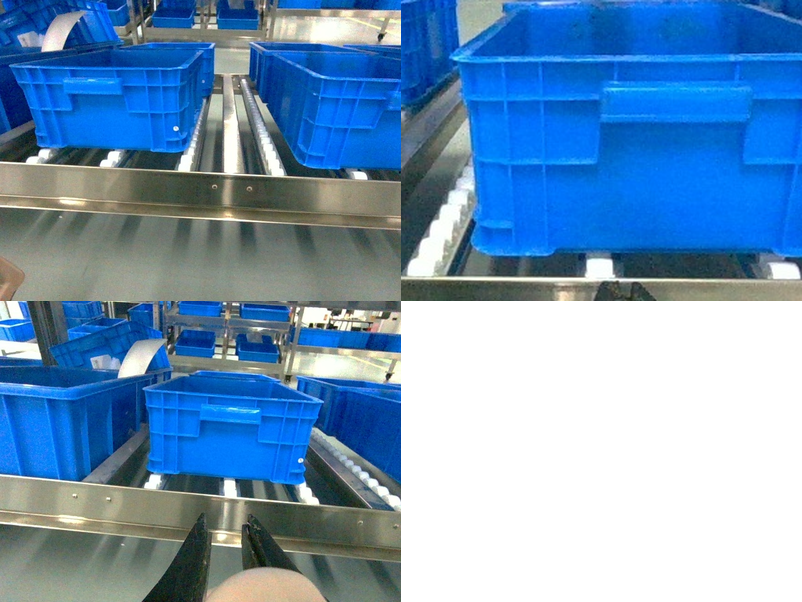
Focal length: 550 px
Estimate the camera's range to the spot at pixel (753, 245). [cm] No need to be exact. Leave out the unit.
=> 45
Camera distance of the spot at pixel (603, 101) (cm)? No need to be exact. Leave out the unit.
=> 39
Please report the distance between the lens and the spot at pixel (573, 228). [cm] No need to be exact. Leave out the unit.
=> 44
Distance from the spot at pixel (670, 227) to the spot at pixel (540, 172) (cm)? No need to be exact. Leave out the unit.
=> 11
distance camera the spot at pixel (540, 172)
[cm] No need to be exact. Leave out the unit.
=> 42
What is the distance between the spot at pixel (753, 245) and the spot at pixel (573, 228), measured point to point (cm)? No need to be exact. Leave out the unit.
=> 15
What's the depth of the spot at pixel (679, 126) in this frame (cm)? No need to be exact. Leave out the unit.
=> 41
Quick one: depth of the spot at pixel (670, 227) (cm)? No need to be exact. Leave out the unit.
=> 44
